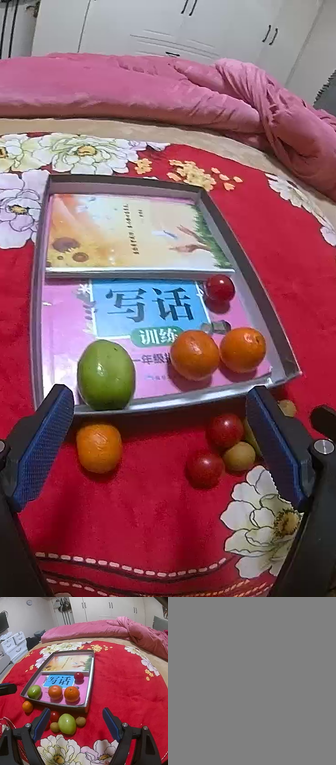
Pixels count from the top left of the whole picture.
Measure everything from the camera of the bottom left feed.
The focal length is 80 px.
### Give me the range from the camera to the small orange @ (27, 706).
18.3 cm

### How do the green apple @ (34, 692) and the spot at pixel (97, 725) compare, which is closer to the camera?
The spot at pixel (97, 725)

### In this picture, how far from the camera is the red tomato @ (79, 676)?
24.9 cm

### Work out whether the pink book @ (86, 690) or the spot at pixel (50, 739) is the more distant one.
The pink book @ (86, 690)

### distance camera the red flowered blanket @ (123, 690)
21.8 cm

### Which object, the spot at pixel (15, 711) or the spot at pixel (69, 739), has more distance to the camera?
The spot at pixel (15, 711)

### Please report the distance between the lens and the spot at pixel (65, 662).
34.3 cm

